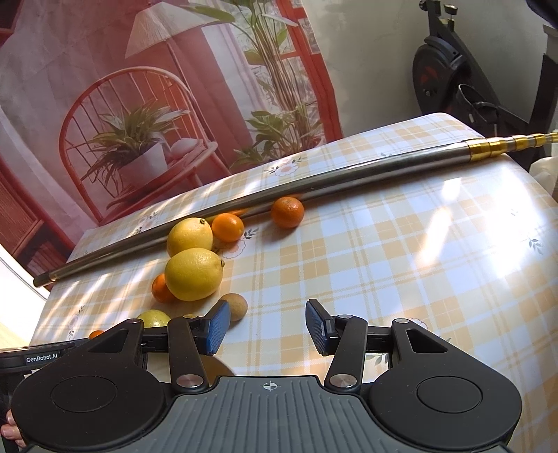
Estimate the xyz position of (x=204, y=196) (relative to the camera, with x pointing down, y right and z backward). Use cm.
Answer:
(-8.1, -10.8, -43.8)

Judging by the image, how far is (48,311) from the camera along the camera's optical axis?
399 millimetres

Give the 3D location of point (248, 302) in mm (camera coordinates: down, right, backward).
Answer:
(58, -19, -251)

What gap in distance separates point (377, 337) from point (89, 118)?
73.4 cm

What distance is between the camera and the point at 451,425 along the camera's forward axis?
34 mm

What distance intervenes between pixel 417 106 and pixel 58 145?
1.55 meters

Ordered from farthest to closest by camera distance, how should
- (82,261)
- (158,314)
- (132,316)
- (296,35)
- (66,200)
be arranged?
(296,35), (66,200), (82,261), (132,316), (158,314)

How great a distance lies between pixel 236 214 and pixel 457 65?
36.83 inches

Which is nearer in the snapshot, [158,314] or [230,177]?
[158,314]

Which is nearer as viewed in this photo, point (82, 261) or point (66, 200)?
point (82, 261)

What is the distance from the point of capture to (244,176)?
1.436ft

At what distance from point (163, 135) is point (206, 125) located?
0.434 feet

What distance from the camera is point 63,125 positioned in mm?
461

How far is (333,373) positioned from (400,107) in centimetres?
146.2

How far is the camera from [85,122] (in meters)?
0.49

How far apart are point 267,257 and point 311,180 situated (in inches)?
4.16

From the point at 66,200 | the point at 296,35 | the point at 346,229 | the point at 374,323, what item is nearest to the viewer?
the point at 374,323

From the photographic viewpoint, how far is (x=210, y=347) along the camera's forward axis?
94 mm

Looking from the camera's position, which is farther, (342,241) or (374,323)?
(342,241)

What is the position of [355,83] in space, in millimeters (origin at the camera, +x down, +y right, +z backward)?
(-794, 440, -1065)

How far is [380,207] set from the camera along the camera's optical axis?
0.877 feet

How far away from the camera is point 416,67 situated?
84.8cm

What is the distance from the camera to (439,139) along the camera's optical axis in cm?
31.2
